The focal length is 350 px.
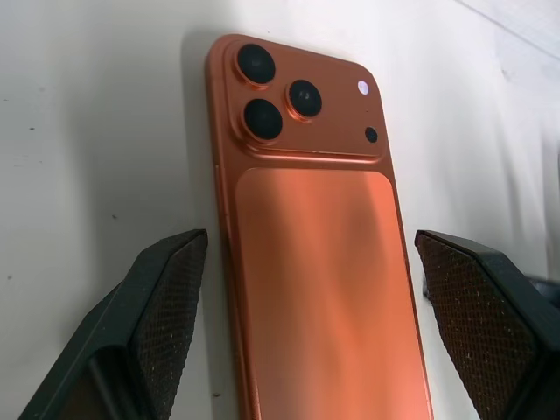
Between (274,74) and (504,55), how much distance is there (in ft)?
0.776

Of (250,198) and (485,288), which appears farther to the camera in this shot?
(250,198)

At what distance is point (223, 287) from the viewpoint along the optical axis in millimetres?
100

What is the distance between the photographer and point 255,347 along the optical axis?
0.309 ft

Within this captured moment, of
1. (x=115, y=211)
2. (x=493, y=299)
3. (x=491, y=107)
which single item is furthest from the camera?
(x=491, y=107)

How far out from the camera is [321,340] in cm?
10.6

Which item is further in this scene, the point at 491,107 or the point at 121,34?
the point at 491,107

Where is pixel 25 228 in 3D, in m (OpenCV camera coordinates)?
(-0.061, 0.004, 0.081)

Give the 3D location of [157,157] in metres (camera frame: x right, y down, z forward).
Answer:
(-0.035, -0.016, 0.099)

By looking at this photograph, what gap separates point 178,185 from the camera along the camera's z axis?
10.1cm

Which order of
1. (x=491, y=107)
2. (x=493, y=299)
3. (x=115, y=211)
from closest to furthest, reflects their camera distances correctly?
1. (x=493, y=299)
2. (x=115, y=211)
3. (x=491, y=107)

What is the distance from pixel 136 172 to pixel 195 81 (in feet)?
0.119

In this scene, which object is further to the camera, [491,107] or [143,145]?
[491,107]

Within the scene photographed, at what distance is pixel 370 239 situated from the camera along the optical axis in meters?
0.126

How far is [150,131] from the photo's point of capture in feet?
0.327

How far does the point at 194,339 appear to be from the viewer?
94 millimetres

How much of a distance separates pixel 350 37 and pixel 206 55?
0.079m

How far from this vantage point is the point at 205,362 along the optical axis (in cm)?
9.4

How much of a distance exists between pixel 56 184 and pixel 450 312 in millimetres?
103

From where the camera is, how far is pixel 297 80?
0.116 metres

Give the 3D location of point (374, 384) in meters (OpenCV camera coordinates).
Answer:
(0.032, 0.058, 0.116)

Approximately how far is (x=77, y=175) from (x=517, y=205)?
0.258 meters
